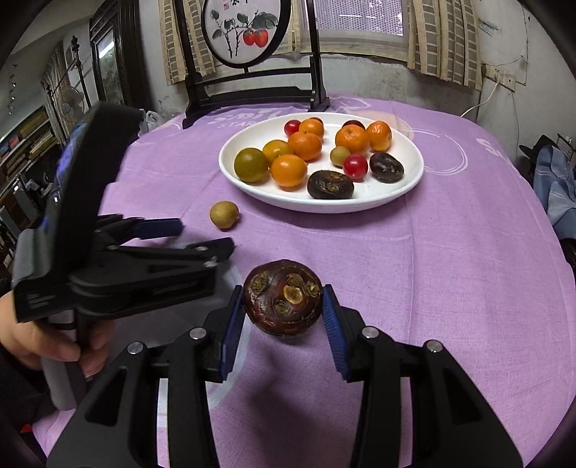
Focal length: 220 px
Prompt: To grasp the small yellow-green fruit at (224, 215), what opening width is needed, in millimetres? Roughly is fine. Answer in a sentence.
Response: I'd put it at 28 millimetres.

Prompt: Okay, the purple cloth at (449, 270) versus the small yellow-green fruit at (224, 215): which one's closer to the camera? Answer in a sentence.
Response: It looks like the purple cloth is nearer.

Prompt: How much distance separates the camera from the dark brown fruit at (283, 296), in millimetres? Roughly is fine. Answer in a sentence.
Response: It's 103 millimetres away.

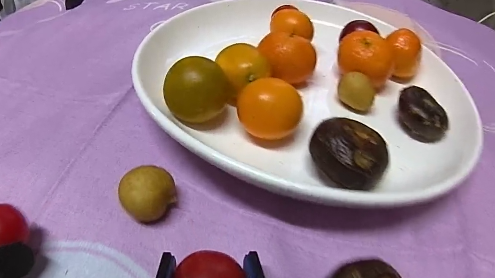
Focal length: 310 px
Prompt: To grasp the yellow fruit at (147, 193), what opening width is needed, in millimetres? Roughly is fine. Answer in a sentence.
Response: I'd put it at 27 millimetres.

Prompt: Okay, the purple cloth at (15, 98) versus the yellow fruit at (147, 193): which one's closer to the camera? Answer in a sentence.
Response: It looks like the yellow fruit is nearer.

